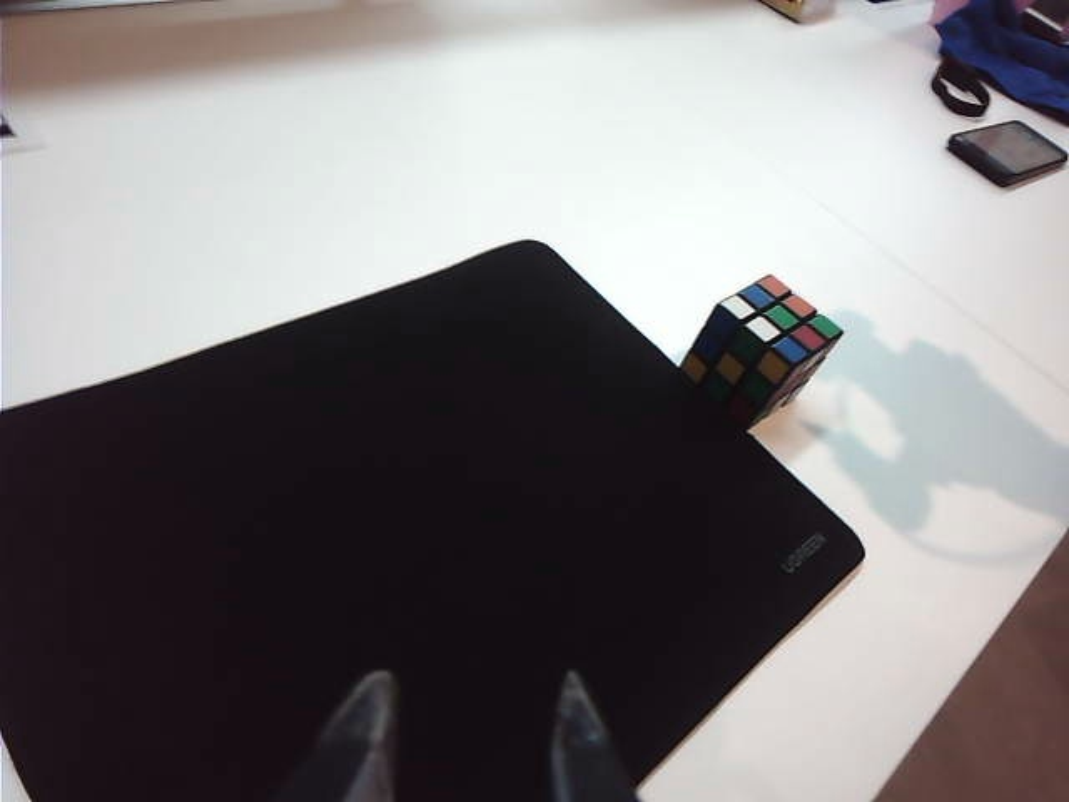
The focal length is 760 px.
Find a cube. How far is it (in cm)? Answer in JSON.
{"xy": [762, 343], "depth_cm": 41.6}
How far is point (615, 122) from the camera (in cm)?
65.0
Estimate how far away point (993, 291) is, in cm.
62.8
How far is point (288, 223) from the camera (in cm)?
46.5
